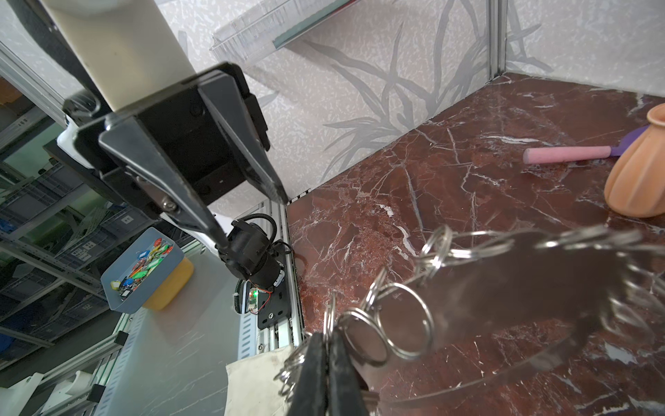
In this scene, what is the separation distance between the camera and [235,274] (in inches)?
16.96

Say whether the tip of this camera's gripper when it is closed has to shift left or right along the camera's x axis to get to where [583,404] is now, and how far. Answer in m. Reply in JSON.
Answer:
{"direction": "right", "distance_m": 0.254}

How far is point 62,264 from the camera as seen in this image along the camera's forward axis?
1.984 m

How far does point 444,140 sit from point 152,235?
913mm

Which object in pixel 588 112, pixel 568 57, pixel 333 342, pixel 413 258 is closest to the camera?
pixel 333 342

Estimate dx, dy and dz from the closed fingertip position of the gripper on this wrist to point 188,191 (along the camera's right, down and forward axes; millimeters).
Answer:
(-60, -58, 12)

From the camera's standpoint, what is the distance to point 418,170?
0.545m

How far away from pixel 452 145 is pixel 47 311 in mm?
3870

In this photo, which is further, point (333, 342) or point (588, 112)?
point (588, 112)

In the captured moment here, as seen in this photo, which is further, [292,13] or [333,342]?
[292,13]

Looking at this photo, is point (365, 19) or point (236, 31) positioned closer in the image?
point (236, 31)

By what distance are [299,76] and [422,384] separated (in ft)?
2.114

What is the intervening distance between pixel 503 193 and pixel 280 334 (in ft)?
1.509

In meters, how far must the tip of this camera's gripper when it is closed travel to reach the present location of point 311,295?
0.374

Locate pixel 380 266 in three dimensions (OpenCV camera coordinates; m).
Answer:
(0.103, 0.097, 0.425)

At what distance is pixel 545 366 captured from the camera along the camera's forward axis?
0.833ft

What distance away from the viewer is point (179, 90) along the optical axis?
136 mm

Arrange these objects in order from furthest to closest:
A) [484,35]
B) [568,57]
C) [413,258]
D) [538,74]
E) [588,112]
[484,35], [538,74], [568,57], [588,112], [413,258]

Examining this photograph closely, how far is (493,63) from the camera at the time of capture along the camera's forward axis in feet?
2.204

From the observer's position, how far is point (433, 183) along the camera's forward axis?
497mm

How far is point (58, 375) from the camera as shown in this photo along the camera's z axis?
637 millimetres

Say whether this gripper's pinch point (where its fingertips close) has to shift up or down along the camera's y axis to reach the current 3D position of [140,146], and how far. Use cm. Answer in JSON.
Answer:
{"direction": "up", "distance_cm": 7.9}

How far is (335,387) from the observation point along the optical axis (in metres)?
0.066

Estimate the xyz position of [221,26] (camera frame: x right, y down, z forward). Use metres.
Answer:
(-0.228, -0.382, 0.522)

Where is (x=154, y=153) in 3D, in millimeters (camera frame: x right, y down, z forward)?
(-82, -25, 113)

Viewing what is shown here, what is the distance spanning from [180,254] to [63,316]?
287.4cm

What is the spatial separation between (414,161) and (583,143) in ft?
0.925
